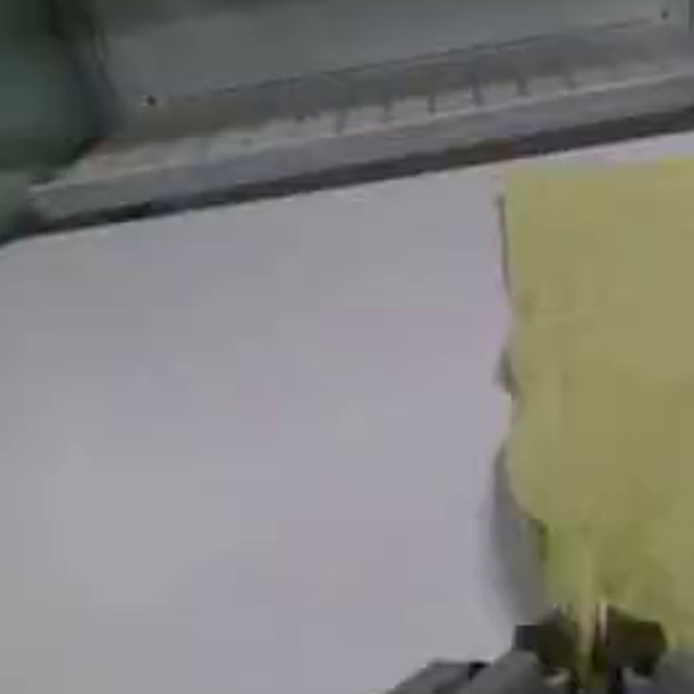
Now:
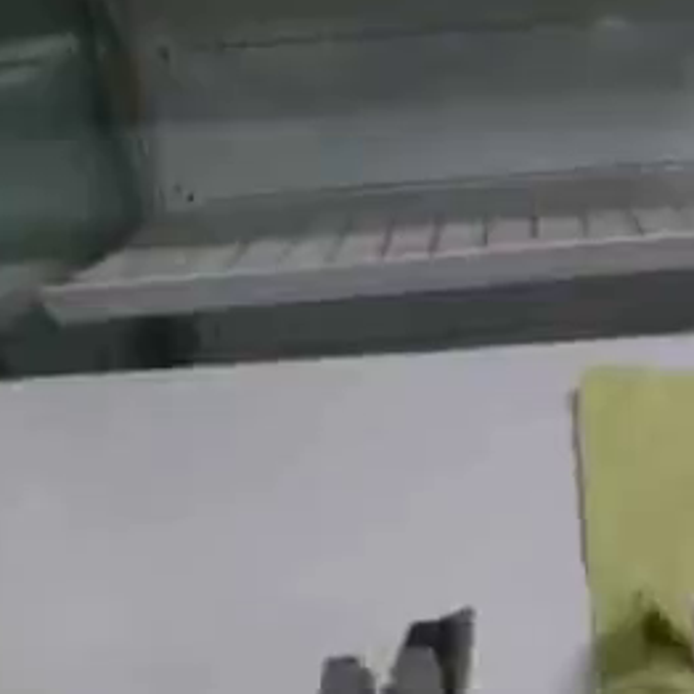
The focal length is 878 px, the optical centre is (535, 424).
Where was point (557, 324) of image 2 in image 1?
hidden
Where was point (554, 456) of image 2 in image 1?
[485, 236]
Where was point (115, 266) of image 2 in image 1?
[92, 163]
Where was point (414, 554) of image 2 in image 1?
[379, 302]
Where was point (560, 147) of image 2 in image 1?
[497, 20]
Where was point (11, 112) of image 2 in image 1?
out of view
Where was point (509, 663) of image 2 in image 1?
[450, 348]
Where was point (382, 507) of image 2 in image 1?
[352, 279]
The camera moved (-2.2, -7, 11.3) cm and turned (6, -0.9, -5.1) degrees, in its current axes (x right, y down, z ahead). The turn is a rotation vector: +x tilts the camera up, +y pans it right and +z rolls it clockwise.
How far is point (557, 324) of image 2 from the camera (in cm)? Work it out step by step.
Match in image 1: hidden, so can't triangulate
Estimated depth ≈ 132.1 cm
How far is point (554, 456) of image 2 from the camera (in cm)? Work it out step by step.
Match in image 1: (485, 236)
Lens distortion: small
Corrected for the turn = (485, 236) rotated by (-6, 0.9, 5.1) degrees = (512, 327)
Disparity in y = 327 − 456 = -129 px
Pixels from centre = 327 − 424 = -97 px
Depth = (focal length × move down − pixels from centre × move ahead) ÷ disparity = (878 × (-7) − (-97) × 11.3) ÷ (-129) = (-6146 − (-1096.1)) ÷ (-129) = -5049.9 ÷ (-129) = 39.1 cm
